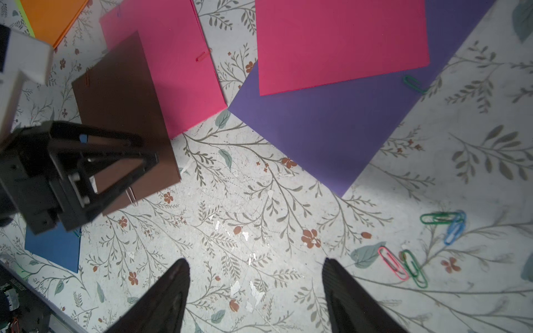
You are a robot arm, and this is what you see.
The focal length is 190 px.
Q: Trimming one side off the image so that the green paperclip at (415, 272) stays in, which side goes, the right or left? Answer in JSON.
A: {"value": "left"}
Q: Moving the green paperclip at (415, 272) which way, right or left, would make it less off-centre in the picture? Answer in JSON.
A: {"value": "left"}
